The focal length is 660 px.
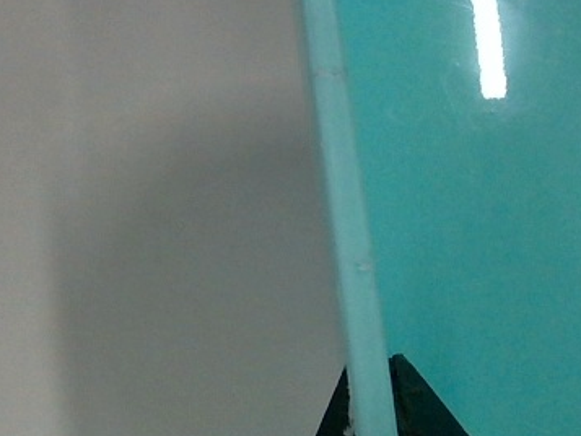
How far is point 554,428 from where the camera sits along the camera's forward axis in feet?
0.528

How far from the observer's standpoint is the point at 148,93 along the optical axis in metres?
0.239

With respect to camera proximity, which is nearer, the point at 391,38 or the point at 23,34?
the point at 391,38

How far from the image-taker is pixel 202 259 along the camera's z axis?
0.224 metres

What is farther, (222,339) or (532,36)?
(222,339)

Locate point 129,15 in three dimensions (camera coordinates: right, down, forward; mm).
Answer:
(-60, -75, 248)

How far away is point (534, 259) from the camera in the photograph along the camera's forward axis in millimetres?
169

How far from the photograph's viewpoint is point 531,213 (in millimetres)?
171

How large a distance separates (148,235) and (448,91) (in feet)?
0.365

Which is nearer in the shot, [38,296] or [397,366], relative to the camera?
[397,366]

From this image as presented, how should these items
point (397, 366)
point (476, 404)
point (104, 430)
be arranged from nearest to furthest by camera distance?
point (397, 366)
point (476, 404)
point (104, 430)

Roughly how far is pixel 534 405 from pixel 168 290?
121 mm

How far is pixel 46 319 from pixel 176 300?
43 millimetres

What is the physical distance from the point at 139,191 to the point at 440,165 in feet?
0.357

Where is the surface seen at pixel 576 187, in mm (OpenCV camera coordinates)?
(77, -8, 174)

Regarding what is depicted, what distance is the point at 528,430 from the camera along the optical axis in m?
0.161

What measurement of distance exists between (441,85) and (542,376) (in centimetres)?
8.0

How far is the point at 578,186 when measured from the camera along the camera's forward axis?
0.571 ft

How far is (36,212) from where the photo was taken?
22.9 centimetres

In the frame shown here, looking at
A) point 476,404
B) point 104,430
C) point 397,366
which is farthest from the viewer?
point 104,430

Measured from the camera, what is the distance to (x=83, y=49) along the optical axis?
24.5 centimetres

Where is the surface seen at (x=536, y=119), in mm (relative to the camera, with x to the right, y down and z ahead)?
(66, -27, 176)
